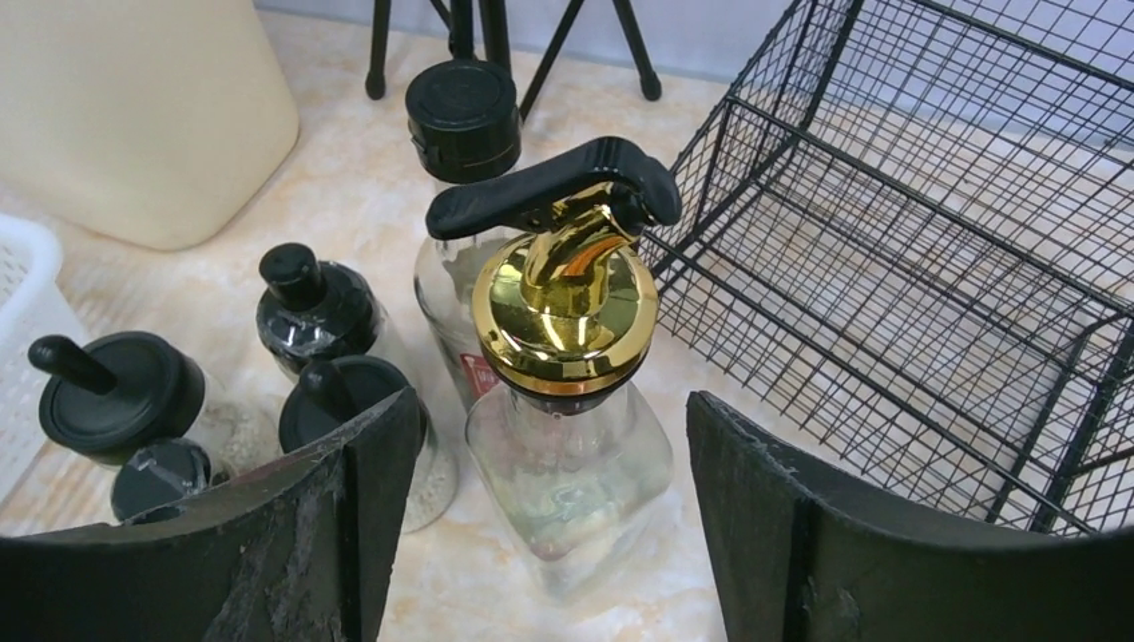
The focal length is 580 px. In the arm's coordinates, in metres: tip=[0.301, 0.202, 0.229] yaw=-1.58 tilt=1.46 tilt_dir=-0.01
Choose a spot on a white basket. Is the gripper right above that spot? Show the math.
White basket: at (36, 314)
Where the gripper would land: (552, 404)
Offset right in the picture ≈ -0.285 m
Offset up in the picture ≈ 0.112 m
Picture right, in the arm's axes = (cos(yaw), sin(yaw)) = (cos(-1.58), sin(-1.58)) = (-0.009, -1.000)
Picture up, in the arm's axes = (-sin(yaw), cos(yaw)) = (1.000, -0.009)
Move = offset right × picture right + offset up × picture up = -0.285 × (-0.009, -1.000) + 0.112 × (1.000, -0.009) = (0.115, 0.284) m
New position = tip + move = (0.301, 0.202) + (0.115, 0.284) = (0.416, 0.486) m
Length of the move = √(0.115² + 0.284²) = 0.306 m
Lined up (within 0.02 m)? 0.306 ≥ 0.02, so no
